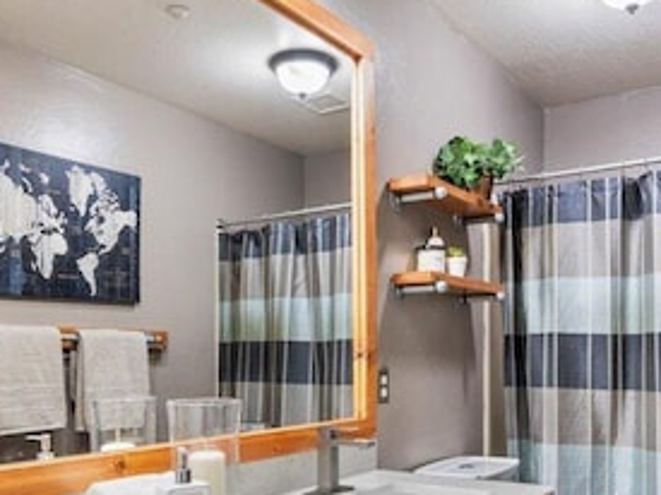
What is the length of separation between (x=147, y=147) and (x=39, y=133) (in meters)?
0.27

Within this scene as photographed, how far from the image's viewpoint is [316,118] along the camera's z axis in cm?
210

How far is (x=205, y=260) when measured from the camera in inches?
67.2

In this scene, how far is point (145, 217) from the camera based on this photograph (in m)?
1.57

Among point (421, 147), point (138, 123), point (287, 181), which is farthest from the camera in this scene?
point (421, 147)

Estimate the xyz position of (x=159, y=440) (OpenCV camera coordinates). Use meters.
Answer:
(-0.37, 0.43, 1.51)

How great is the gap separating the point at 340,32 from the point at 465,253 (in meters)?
0.90

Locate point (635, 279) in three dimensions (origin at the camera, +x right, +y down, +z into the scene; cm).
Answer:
(115, 13, 263)

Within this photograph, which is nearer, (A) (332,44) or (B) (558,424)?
(A) (332,44)

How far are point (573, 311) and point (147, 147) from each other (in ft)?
5.92

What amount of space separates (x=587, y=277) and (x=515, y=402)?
22.4 inches

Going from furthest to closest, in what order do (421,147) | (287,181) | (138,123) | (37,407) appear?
(421,147)
(287,181)
(138,123)
(37,407)

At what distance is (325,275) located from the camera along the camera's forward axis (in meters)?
2.06

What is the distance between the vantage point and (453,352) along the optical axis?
2.68 metres

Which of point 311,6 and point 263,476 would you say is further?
point 311,6

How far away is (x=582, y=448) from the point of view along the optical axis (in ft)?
8.61

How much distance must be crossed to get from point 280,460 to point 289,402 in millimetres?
163

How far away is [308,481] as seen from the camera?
187cm

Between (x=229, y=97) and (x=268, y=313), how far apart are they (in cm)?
55

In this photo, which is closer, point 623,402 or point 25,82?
point 25,82

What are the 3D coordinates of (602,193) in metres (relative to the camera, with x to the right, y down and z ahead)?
(1.04, -0.19, 2.73)

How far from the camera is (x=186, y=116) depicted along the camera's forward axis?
171 cm

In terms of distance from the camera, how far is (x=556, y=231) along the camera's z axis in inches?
110
